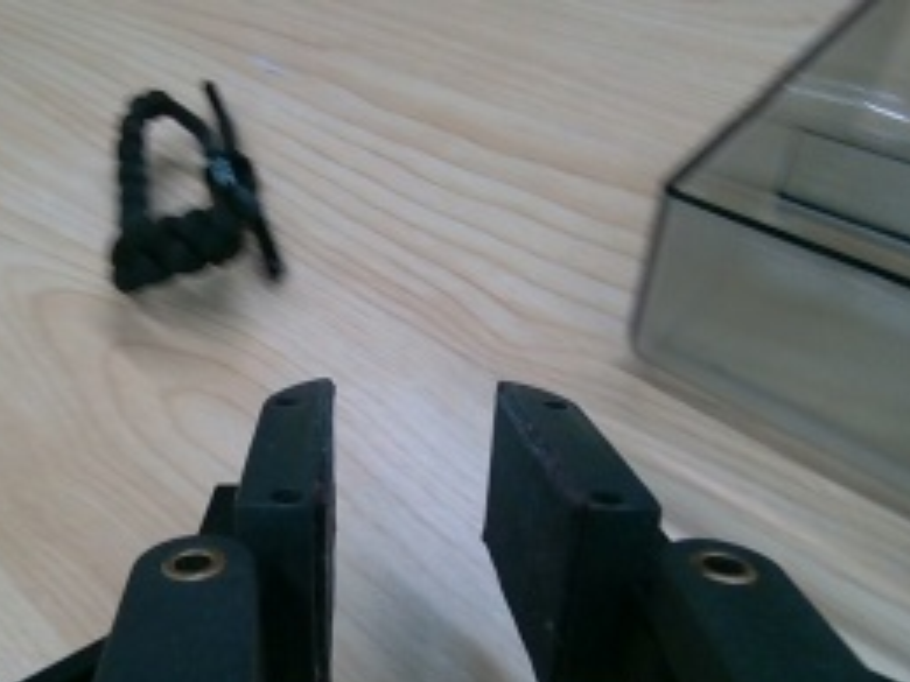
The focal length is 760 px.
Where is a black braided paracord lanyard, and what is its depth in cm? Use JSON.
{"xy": [169, 246], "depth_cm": 16.3}
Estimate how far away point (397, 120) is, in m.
0.219
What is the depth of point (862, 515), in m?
0.128
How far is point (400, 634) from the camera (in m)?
0.122
